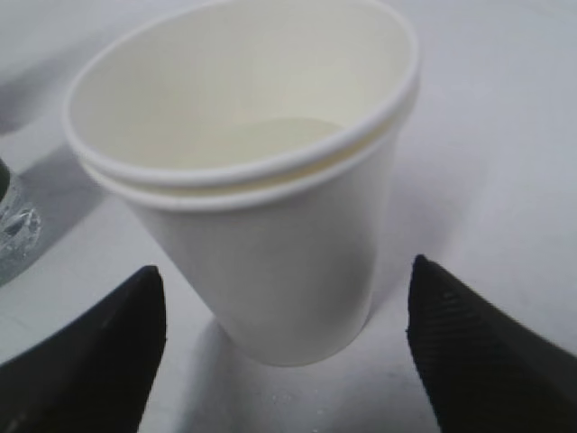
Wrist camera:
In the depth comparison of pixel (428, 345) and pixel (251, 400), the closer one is pixel (428, 345).
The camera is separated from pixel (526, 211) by 162 millimeters.
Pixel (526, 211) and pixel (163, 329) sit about 131 millimeters from each other.
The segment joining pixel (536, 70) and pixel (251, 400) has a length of 207 millimeters.
